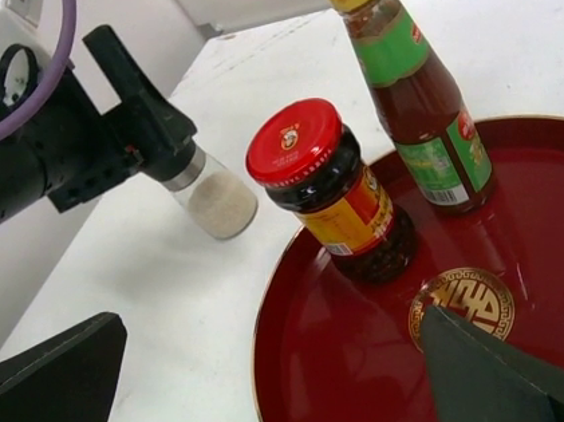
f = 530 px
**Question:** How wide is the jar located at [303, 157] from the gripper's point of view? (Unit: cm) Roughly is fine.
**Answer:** 5 centimetres

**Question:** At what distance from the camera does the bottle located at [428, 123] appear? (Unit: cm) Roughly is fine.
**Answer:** 32 centimetres

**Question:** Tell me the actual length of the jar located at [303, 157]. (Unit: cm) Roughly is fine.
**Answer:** 14 centimetres

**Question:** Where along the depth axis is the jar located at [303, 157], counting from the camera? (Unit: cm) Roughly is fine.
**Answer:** 30 centimetres

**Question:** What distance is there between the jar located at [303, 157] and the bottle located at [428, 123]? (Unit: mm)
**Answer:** 82 millimetres

